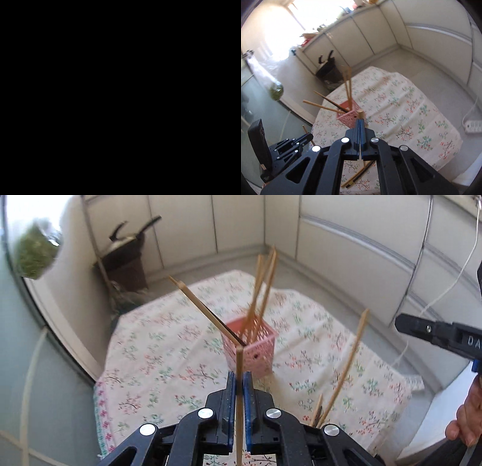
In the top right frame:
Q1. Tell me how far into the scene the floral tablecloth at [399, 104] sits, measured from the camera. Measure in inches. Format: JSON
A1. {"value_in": 12.8}

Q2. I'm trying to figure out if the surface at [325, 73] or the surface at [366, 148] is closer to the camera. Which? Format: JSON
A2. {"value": "surface at [366, 148]"}

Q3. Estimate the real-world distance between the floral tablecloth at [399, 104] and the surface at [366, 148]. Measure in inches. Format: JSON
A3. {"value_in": 11.4}

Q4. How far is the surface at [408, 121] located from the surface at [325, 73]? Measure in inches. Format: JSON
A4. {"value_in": 39.3}

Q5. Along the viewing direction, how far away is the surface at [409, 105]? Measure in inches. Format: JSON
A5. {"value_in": 12.0}

